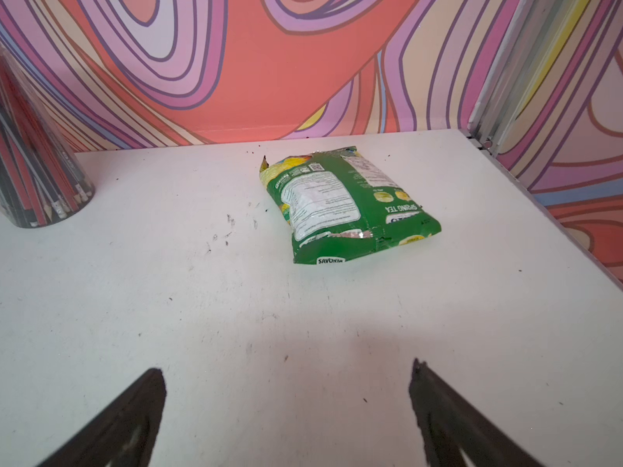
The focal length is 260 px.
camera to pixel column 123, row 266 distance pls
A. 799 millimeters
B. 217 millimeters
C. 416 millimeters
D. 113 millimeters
B

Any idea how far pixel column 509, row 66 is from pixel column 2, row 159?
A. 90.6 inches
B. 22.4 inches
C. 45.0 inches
B

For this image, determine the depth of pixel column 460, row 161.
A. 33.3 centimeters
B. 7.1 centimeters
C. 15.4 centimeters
A

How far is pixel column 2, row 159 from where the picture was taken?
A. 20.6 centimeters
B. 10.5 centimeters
A

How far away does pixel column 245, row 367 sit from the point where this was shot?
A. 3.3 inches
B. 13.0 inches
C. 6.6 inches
C

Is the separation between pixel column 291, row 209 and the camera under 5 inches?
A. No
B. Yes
A

